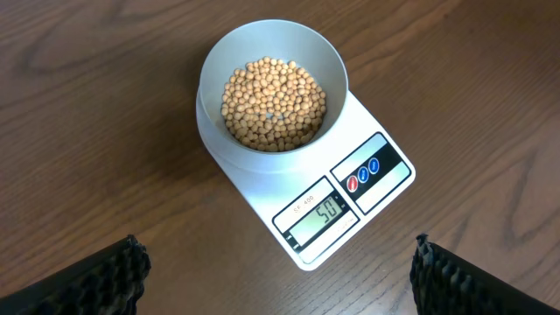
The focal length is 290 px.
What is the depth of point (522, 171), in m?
0.306
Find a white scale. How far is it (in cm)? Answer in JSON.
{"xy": [316, 191], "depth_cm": 27.2}
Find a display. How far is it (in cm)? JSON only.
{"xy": [327, 211], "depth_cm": 27.1}
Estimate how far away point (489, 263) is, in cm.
28.1
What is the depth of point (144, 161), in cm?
29.3
